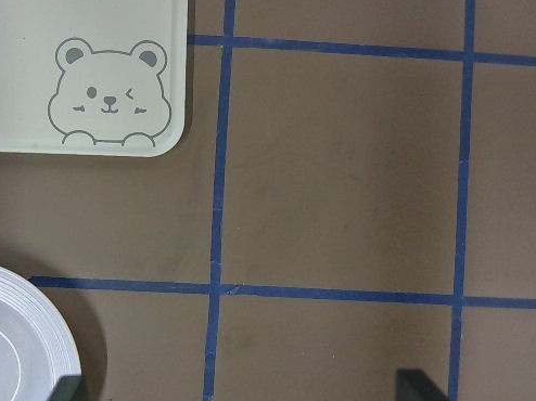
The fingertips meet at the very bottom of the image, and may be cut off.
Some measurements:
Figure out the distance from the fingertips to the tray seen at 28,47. 16.4 in.
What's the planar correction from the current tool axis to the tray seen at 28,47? Left by 6.9 in and up by 6.6 in.
